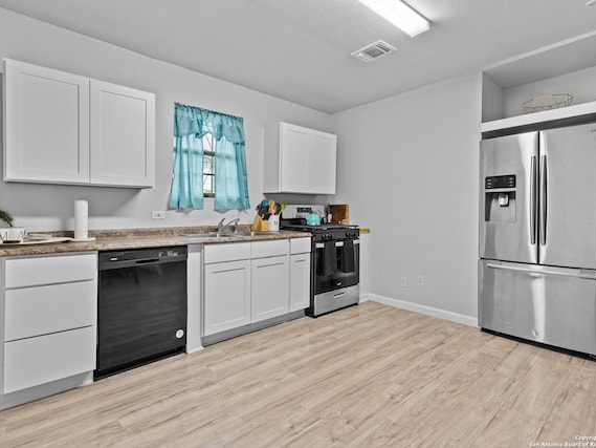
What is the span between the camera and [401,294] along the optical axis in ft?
13.9

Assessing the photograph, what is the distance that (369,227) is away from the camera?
461cm

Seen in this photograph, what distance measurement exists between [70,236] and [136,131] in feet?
3.34

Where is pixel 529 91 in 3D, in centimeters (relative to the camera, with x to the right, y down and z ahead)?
(249, -142, 378)

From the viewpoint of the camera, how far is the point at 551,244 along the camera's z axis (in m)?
3.04

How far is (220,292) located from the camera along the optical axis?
2946 mm

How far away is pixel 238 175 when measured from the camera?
3.93 metres

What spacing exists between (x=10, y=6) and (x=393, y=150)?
12.8 feet

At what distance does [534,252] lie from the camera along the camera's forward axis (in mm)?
3123

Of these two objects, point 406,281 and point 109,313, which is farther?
point 406,281

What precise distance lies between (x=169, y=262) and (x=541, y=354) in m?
3.17

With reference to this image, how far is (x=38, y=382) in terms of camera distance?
6.57ft

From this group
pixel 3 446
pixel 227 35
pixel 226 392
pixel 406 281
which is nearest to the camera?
pixel 3 446

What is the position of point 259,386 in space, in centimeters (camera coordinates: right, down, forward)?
(-27, 110, 229)

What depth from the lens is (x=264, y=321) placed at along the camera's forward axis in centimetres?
343

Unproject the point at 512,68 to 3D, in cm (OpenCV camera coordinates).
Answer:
(211, -153, 344)

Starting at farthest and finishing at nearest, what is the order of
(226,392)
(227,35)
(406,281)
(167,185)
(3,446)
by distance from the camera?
(406,281), (167,185), (227,35), (226,392), (3,446)

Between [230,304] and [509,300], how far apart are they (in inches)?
103

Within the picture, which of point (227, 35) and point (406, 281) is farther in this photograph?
point (406, 281)

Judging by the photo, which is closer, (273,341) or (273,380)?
(273,380)

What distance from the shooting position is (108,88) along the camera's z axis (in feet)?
8.53

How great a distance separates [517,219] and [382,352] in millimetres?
1744

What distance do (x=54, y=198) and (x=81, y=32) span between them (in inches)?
54.8
